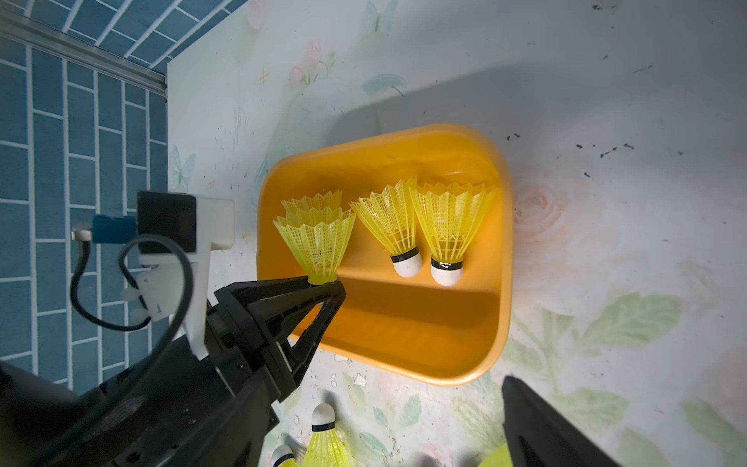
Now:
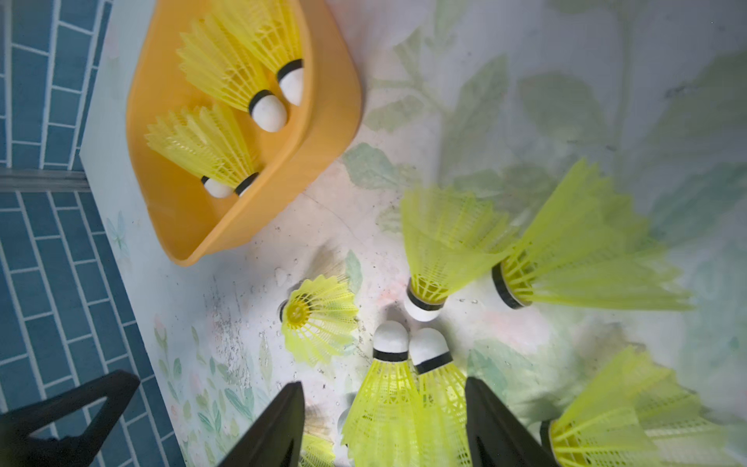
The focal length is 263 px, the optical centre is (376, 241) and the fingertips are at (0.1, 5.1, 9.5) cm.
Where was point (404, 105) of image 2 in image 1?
[526, 352]
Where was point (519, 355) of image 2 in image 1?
out of view
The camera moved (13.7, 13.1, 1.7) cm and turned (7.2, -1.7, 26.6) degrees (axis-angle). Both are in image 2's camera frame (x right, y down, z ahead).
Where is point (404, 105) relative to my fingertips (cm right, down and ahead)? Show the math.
Match in image 1: (526, 352)
Lens distortion: small, but non-square pixels can throw off triangulation
Depth by eye ≈ 18.1 cm
Right of the camera ≈ 1.9 cm
Down from the camera ≈ -8.7 cm
Offset = (right, down, depth) − fingertips = (1.9, -8.7, 18.1) − (0.1, 5.1, 9.5) = (1.8, -13.8, 8.6) cm
Between the fingers? no
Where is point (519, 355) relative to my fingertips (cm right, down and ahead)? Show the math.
Match in image 1: out of view, so can't triangulate
Depth by eye ≈ 16.5 cm
Right of the camera ≈ 9.0 cm
Down from the camera ≈ 6.6 cm
Offset = (right, down, depth) − fingertips = (9.0, 6.6, 16.5) − (0.1, 5.1, 9.5) = (8.9, 1.5, 7.0) cm
Between the fingers? no
